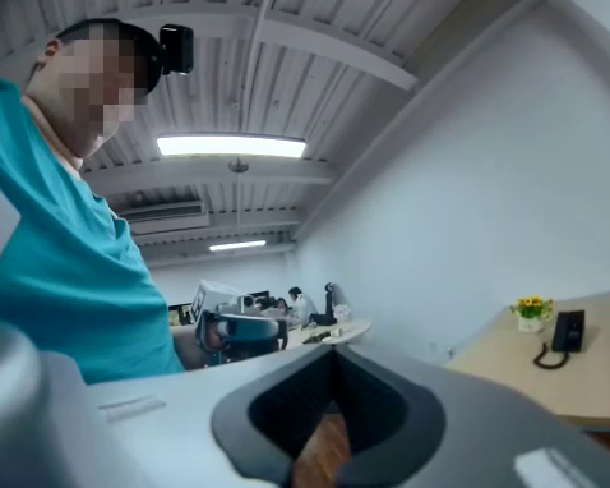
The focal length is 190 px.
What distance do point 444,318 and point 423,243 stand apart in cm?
67.9

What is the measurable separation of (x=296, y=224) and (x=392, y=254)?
2899 millimetres

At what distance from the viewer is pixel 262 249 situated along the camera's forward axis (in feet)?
16.031

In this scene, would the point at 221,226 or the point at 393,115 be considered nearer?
the point at 393,115

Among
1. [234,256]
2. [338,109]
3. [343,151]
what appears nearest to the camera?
[338,109]

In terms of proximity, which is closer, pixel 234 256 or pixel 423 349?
pixel 423 349

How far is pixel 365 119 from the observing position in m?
1.813

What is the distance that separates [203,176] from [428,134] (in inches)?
88.56

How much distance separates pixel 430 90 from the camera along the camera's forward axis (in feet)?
3.641

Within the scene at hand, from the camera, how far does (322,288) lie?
12.195 ft

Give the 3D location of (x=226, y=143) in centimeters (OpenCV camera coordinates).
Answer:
(-59.8, -74.6, 134.1)

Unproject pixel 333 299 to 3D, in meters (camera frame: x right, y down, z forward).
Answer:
(0.493, 0.978, 3.269)

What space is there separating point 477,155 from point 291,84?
1587mm

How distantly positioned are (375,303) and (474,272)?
129.1cm

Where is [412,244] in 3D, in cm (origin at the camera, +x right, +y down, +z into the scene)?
(97.6, -0.2, 158.4)

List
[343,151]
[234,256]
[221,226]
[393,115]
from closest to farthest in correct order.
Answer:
[393,115]
[343,151]
[221,226]
[234,256]

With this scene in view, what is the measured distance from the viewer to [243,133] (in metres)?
1.329

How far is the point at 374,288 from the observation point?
2.174 metres

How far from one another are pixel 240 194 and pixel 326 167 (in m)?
1.476

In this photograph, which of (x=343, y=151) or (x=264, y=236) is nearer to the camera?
(x=343, y=151)

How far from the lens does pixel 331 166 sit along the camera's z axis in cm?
263.7

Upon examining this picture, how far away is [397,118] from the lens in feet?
4.718

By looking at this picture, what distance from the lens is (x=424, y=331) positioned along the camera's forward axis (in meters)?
1.490
